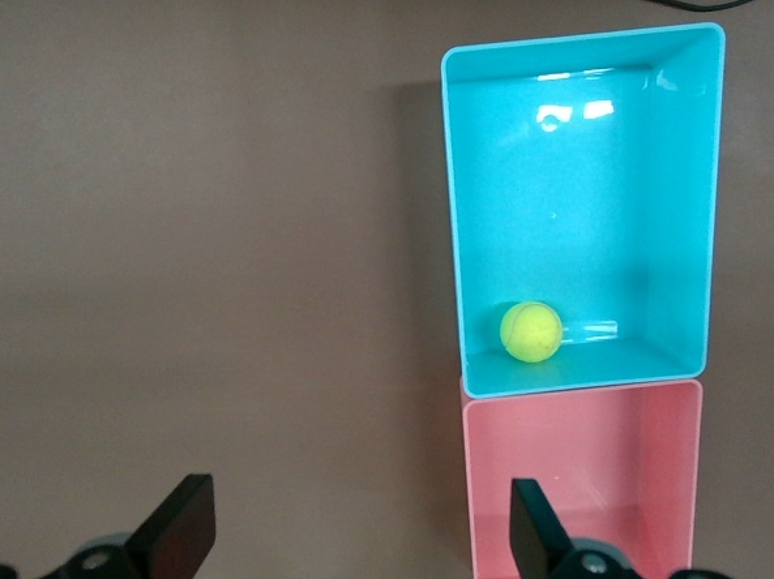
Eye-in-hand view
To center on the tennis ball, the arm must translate right.
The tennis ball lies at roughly 53 cm from the camera.
